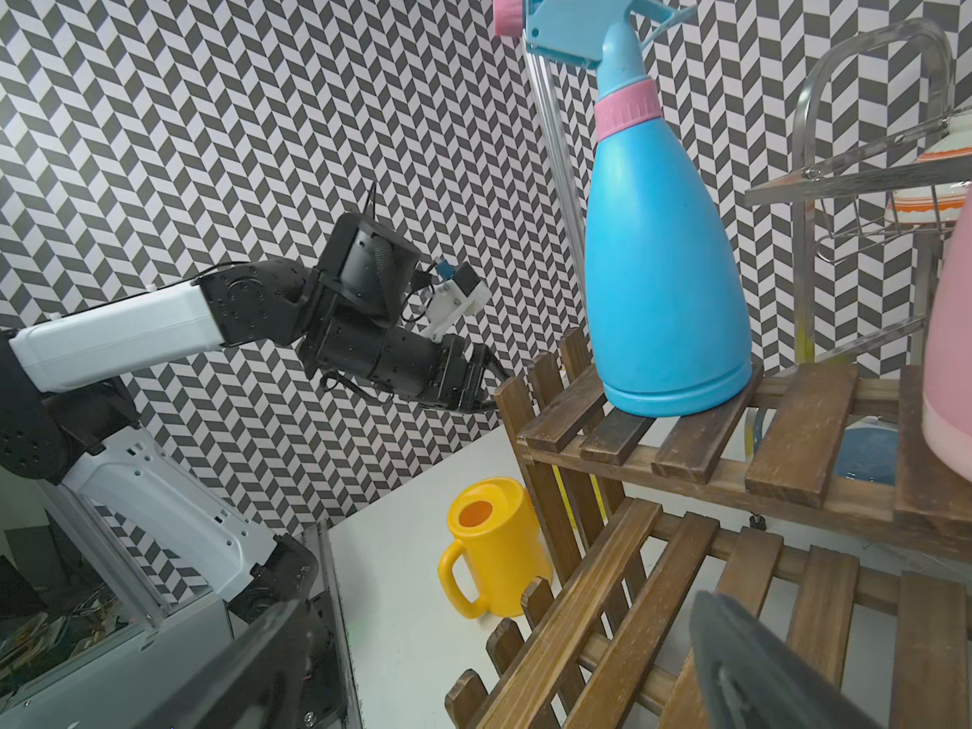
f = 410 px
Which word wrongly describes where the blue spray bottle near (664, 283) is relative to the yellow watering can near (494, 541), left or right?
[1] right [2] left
2
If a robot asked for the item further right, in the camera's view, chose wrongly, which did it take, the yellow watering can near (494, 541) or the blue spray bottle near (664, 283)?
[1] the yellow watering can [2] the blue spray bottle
1
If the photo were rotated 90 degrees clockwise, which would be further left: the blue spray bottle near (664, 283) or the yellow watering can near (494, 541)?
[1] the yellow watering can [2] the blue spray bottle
1
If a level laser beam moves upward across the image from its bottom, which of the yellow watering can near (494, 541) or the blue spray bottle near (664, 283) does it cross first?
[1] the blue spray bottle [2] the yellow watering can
2
